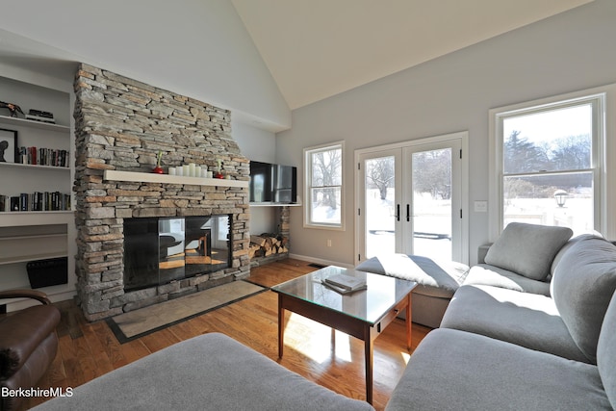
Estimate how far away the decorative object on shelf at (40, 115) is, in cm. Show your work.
Endpoints: (25, 114), (55, 120)
Actual span: about 33.4 cm
Apparent span = sqrt((55 - 25)^2 + (120 - 114)^2) = 31 px
Focal length: about 250 px
Depth = focal length * actual span / apparent span = 250 * 33.4 / 31 = 269.4 cm
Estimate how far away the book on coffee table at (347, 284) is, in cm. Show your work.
Endpoints: (322, 280), (367, 287)
Actual span: about 33.2 cm
Apparent span = sqrt((367 - 322)^2 + (287 - 280)^2) = 46 px
Depth = focal length * actual span / apparent span = 250 * 33.2 / 46 = 180.4 cm
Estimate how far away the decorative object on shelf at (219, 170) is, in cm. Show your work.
Endpoints: (219, 159), (219, 179)
Actual span: about 26.7 cm
Apparent span = 179 - 159 = 20 px
Depth = focal length * actual span / apparent span = 250 * 26.7 / 20 = 333.8 cm
